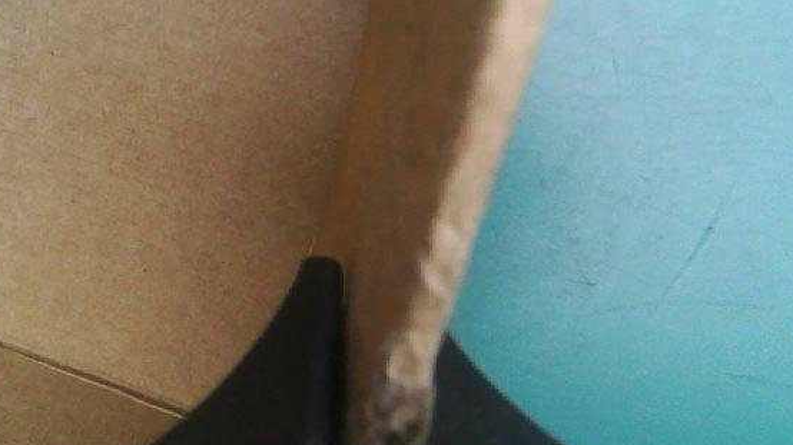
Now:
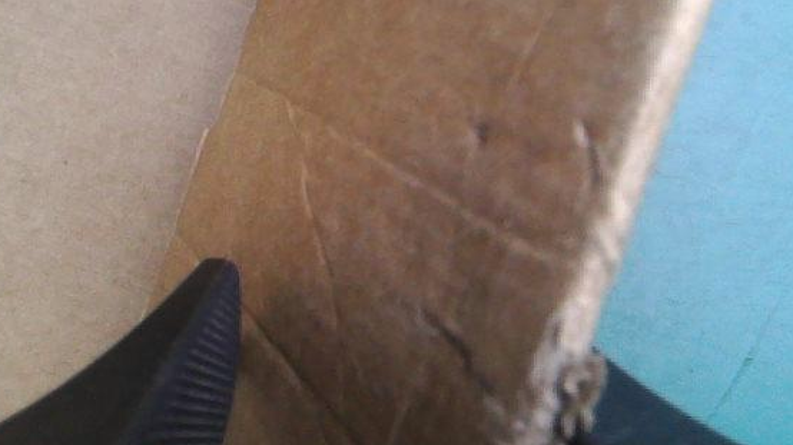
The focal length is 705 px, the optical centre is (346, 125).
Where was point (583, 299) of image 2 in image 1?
moved
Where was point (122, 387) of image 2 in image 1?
on the gripper
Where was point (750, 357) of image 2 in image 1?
[715, 221]
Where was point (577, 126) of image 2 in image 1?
moved
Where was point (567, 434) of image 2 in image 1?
on the gripper
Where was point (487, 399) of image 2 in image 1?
on the gripper
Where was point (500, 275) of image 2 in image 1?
moved
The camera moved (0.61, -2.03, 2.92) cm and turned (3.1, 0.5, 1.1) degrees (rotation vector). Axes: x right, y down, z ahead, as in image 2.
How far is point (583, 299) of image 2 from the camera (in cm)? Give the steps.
In image 1: it moved, so can't triangulate
Depth by eye ≈ 7.0 cm
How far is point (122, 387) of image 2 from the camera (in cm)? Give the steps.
In image 1: it moves with the camera, so can't triangulate
Depth by eye ≈ 7.9 cm
